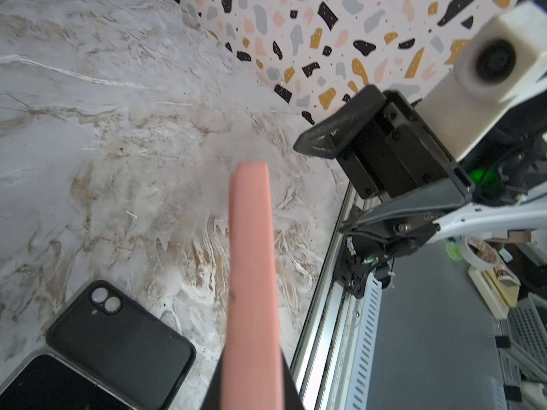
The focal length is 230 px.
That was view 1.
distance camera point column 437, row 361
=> roughly 0.493 m
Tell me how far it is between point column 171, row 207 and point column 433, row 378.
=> roughly 0.573 m
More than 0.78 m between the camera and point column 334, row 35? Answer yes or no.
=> no
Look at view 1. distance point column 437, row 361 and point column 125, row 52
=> roughly 0.843 m
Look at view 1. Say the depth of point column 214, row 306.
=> roughly 0.312 m
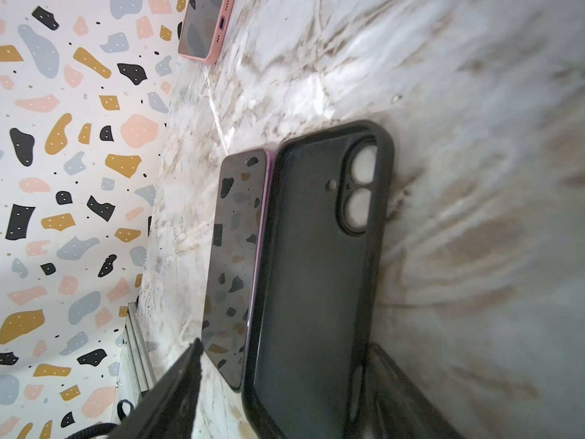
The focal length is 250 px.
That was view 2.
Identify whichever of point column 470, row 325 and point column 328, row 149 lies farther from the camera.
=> point column 328, row 149
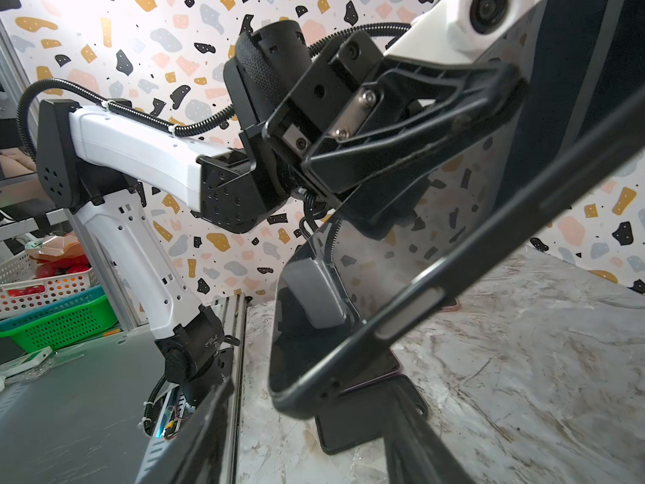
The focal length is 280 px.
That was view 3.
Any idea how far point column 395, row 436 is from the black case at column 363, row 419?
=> roughly 0.361 m
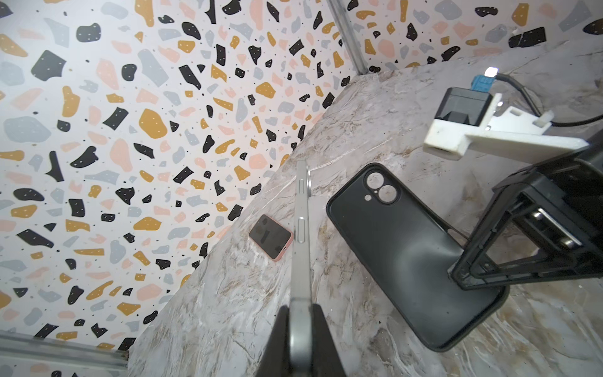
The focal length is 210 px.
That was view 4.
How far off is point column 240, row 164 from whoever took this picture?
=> roughly 0.679 m
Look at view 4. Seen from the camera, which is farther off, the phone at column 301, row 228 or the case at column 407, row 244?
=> the case
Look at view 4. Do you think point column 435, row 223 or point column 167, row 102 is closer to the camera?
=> point column 435, row 223
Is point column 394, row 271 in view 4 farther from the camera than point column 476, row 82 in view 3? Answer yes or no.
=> yes
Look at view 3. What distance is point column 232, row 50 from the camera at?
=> roughly 0.612 m
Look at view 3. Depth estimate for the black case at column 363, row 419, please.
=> roughly 0.397 m
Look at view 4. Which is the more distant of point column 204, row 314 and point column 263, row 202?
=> point column 263, row 202
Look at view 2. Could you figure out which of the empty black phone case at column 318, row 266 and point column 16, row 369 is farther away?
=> point column 16, row 369
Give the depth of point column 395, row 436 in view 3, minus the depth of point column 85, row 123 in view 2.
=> -0.313 m
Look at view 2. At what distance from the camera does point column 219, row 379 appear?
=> roughly 0.185 m
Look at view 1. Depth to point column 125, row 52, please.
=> roughly 0.430 m
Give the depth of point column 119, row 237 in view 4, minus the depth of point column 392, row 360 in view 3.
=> 0.095 m
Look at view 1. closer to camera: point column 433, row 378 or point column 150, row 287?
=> point column 150, row 287
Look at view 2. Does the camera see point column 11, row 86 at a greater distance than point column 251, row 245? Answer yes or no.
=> yes
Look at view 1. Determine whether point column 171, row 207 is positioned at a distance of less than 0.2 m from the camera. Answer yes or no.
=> no
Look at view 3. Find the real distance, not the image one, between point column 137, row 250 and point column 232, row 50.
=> roughly 0.477 m
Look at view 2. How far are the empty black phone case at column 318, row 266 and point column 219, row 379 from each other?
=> roughly 0.133 m
